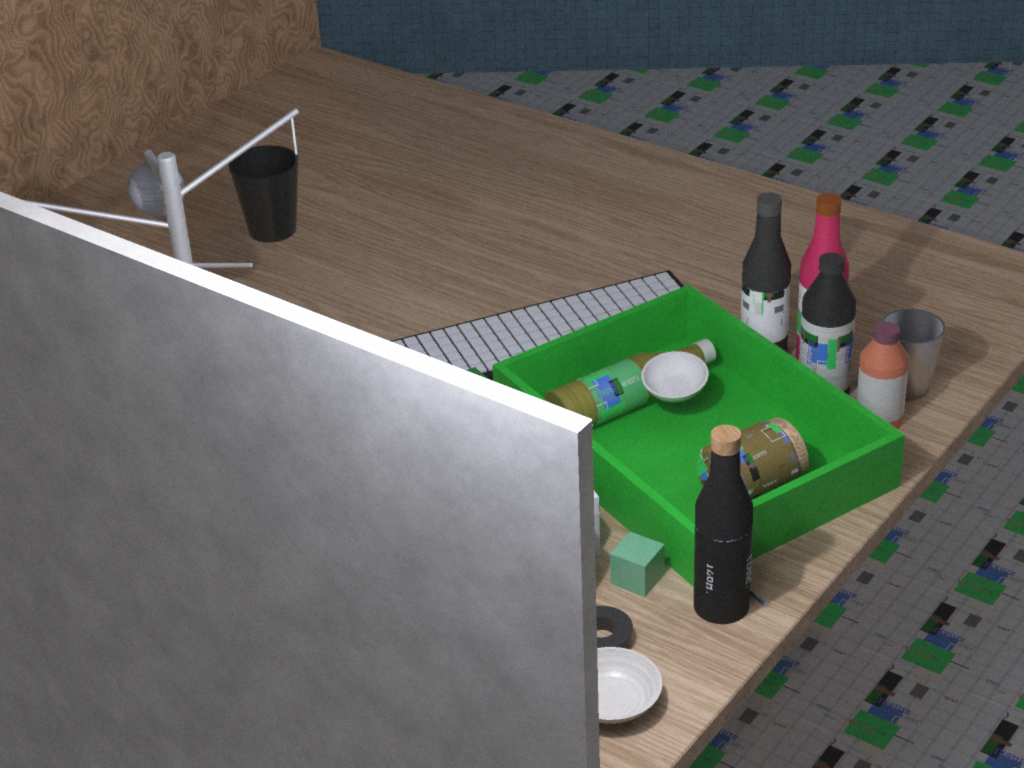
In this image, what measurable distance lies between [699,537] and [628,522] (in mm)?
187

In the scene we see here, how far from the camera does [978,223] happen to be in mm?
3953

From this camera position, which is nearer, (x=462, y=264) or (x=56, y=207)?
(x=56, y=207)

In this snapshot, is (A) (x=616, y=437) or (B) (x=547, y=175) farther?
(B) (x=547, y=175)

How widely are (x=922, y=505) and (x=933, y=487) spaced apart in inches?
2.14

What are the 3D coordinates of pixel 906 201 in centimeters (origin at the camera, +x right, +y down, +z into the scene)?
(83.4, -38.6, 403.8)

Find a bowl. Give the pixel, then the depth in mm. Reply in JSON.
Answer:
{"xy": [675, 376], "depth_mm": 2326}

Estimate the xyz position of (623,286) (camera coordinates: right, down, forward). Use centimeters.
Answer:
(14.9, -13.0, 255.6)

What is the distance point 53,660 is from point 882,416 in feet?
3.33

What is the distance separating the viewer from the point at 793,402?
7.603 ft

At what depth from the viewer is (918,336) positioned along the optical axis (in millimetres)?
2359

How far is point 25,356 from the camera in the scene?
6.244 ft

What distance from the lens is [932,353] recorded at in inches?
90.71

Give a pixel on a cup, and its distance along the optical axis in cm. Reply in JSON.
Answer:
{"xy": [919, 346], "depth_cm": 228.8}

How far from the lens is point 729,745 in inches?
109.59

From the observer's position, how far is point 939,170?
4141mm

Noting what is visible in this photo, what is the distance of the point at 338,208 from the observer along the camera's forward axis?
2.79 meters

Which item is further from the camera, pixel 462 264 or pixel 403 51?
pixel 403 51

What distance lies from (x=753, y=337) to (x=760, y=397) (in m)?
0.08
